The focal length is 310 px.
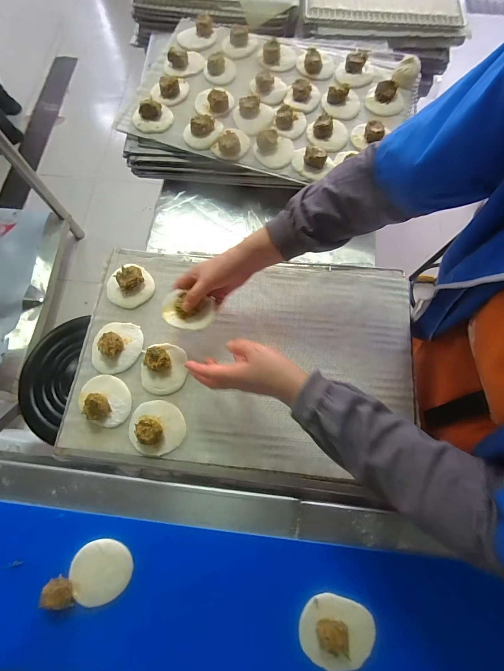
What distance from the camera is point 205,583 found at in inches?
24.97

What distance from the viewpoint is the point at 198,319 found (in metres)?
0.510

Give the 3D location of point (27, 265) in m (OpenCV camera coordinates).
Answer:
(-1.083, -0.337, 1.504)

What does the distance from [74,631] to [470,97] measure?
831 mm

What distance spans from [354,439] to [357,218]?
277 mm

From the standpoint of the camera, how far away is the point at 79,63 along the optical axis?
6.747 feet

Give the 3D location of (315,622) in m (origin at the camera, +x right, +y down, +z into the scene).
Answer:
(0.087, 0.397, 0.432)

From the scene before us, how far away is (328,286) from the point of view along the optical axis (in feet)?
2.018

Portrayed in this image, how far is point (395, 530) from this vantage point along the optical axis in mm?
475

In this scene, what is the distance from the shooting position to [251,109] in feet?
2.232

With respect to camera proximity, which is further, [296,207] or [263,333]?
[263,333]

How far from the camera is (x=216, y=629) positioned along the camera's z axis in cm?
55.2

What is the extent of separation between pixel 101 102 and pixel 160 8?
61.62 inches

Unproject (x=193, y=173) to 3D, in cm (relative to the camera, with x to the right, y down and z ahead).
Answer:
(-13.2, -36.9, 70.8)

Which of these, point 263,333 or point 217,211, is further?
point 217,211

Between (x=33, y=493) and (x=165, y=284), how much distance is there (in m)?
0.414

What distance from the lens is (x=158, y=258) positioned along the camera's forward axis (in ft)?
2.064

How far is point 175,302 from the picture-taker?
1.681ft

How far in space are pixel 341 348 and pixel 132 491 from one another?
427 millimetres

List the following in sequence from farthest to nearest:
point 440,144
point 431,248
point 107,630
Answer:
point 431,248, point 107,630, point 440,144

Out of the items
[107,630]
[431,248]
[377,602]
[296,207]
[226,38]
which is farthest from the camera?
[431,248]

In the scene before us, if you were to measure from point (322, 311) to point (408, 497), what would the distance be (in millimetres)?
354

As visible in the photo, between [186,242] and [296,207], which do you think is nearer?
[296,207]
